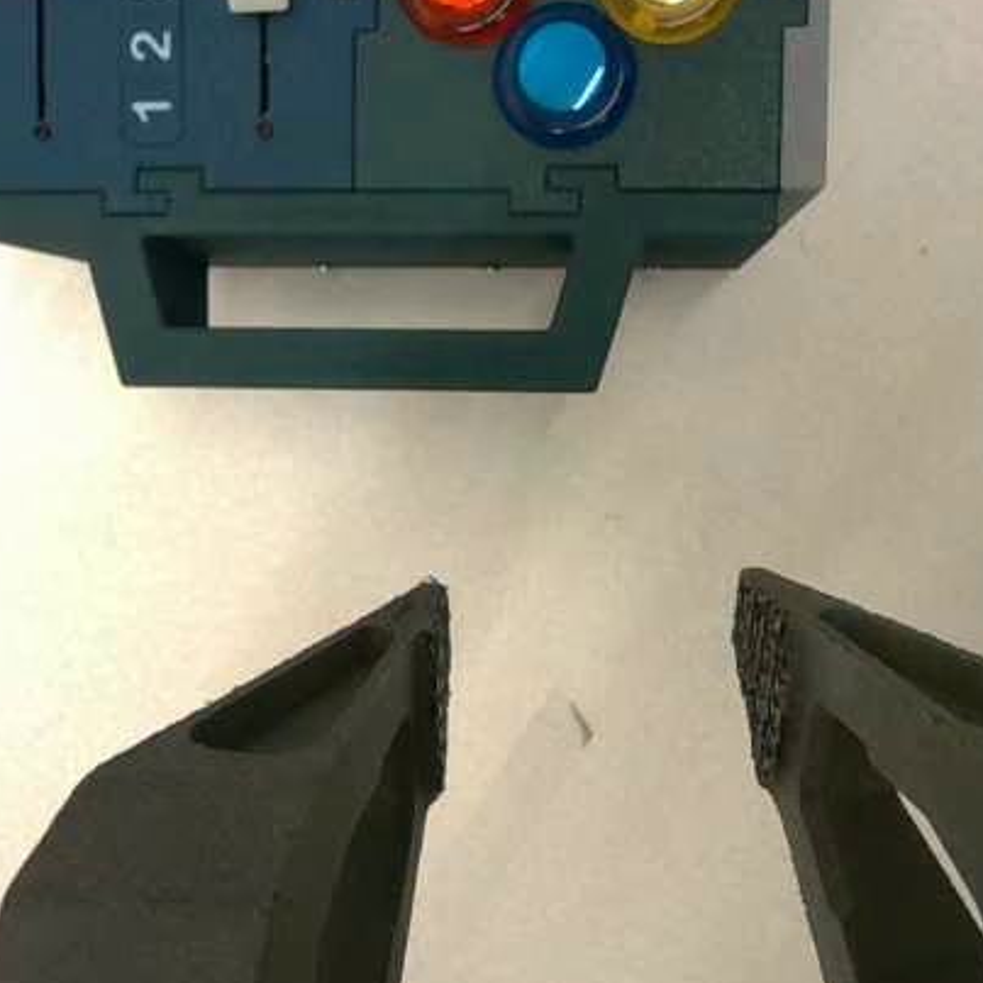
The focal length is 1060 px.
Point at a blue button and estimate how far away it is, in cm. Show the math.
Position in the image: (564, 71)
Edge pixels: (565, 6), (565, 147)
Size in pixels = 147 - 6 = 141 px
True size: about 3.1 cm
Distance = focal length * true size / size in pixels = 1060 * 3.1 / 141 = 23.3 cm
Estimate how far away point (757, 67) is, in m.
0.24
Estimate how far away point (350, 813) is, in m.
0.09
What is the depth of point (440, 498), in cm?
33.6
